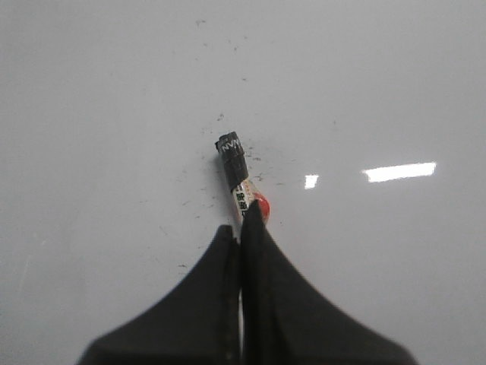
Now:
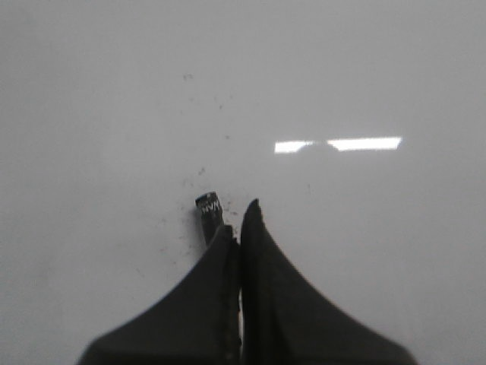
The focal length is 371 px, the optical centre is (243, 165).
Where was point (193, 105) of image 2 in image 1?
[207, 50]
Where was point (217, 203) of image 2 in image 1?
[238, 141]
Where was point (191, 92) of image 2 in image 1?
[205, 38]
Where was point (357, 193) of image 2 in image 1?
[391, 123]
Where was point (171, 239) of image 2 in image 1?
[192, 191]
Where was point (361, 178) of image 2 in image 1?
[395, 107]
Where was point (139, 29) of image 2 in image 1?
out of view
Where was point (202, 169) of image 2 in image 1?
[220, 114]
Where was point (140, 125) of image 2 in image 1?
[155, 75]
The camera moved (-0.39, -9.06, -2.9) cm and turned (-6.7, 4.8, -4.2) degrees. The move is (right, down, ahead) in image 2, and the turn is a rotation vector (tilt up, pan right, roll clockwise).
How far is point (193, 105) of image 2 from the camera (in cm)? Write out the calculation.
In image 1: (207, 50)
Lens distortion: small
Without the rotation = (207, 50) rotated by (6.7, -4.8, 4.2) degrees = (184, -5)
Disparity in y = -5 − 105 = -110 px
Pixels from centre = -5 − 165 = -170 px
Depth = (focal length × move down − pixels from centre × move ahead) / disparity = (371 × (-9.06) − (-170) × (-2.9)) / (-110) = (-3361.26 − 493) / (-110) = -3854.26 / (-110) = 35.0 cm
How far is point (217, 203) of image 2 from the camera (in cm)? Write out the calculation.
In image 1: (238, 141)
Lens distortion: small
Without the rotation = (238, 141) rotated by (6.7, -4.8, 4.2) degrees = (210, 95)
Disparity in y = 95 − 203 = -108 px
Pixels from centre = 95 − 165 = -70 px
Depth = (focal length × move down − pixels from centre × move ahead) / disparity = (371 × (-9.06) − (-70) × (-2.9)) / (-108) = (-3361.26 − 203) / (-108) = -3564.26 / (-108) = 33.0 cm
